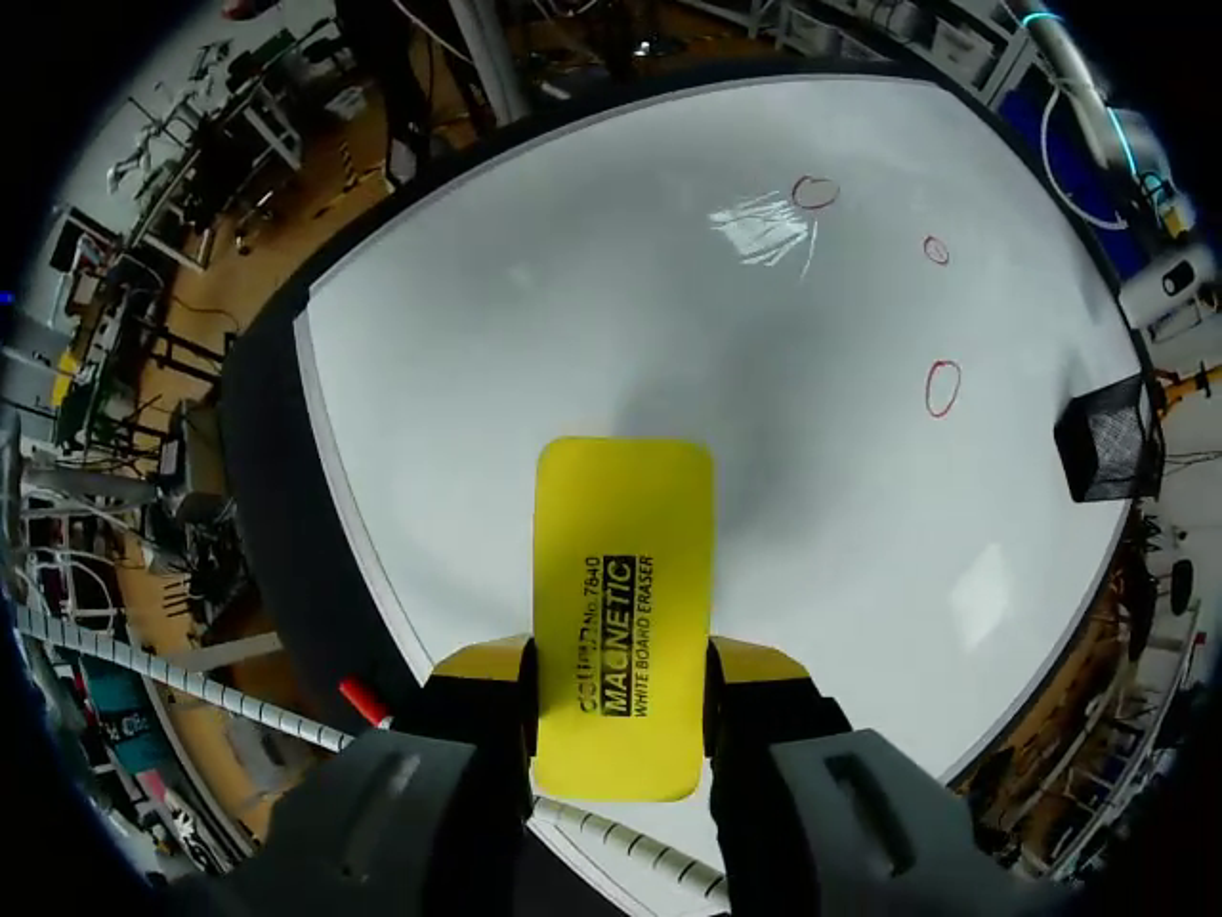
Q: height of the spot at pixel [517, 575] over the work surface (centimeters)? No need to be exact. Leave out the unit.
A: 0
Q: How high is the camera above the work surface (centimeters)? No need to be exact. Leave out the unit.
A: 20
